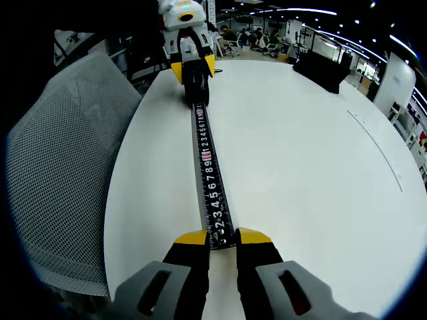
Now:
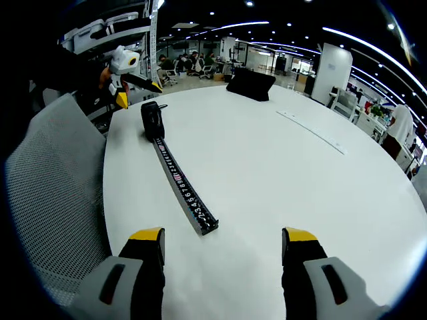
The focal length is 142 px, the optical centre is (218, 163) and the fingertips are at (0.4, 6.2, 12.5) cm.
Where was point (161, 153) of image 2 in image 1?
[195, 120]
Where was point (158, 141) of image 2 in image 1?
[198, 106]
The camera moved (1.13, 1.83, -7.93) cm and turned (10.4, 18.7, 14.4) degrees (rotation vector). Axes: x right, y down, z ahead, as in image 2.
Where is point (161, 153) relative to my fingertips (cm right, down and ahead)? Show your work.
Same point in image 1: (195, 120)
Lens distortion: too large to triangulate
Estimated depth ≈ 26.6 cm
Right of the camera ≈ -11.4 cm
Down from the camera ≈ -2.0 cm
From the fingertips = (right, down, depth) − fingertips = (-11.4, -2.0, 26.6) − (0.4, 6.2, 12.5) = (-11.8, -8.2, 14.1) cm
Between the fingers? no
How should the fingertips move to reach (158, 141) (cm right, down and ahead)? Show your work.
Same point in image 1: (198, 106)
Lens distortion: too large to triangulate
Estimated depth ≈ 29.4 cm
Right of the camera ≈ -13.4 cm
Down from the camera ≈ -4.9 cm
From the fingertips = (right, down, depth) − fingertips = (-13.4, -4.9, 29.4) − (0.4, 6.2, 12.5) = (-13.8, -11.1, 16.9) cm
Between the fingers? no
